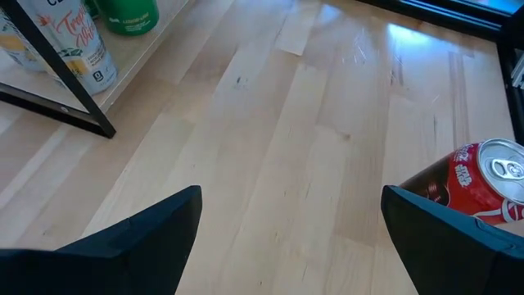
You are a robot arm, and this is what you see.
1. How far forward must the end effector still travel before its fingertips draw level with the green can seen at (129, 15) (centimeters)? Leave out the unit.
22.4
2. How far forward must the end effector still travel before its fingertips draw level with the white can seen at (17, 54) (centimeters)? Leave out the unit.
17.2
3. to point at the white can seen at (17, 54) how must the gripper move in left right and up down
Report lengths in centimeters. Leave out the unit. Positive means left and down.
24.9, -5.6
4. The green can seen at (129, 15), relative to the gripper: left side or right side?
left
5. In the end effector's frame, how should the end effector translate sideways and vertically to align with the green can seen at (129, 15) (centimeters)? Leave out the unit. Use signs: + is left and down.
15.9, -9.6
